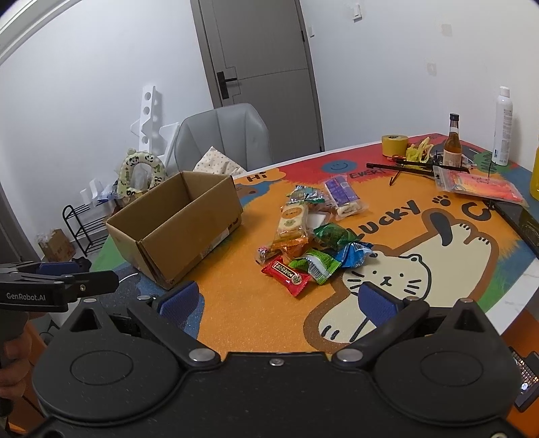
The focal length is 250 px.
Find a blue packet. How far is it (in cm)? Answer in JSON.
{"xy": [355, 253], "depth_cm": 32.3}
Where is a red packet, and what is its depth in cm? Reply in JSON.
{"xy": [286, 275], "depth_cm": 32.3}
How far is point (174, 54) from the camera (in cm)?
154.2
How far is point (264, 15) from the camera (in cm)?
153.9
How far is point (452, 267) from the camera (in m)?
0.288
